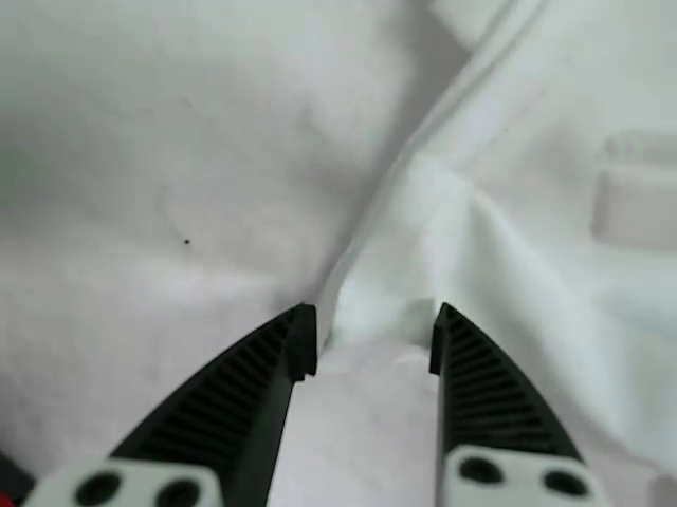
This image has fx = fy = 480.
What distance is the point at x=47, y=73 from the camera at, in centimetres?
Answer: 10.6 cm
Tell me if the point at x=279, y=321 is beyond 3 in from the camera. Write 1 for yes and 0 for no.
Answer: 1
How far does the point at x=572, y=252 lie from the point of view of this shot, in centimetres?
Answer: 13.0 cm
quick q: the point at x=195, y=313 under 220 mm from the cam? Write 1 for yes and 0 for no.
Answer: 1
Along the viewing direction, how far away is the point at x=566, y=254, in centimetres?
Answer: 13.1 cm
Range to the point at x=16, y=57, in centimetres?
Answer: 10.4 cm
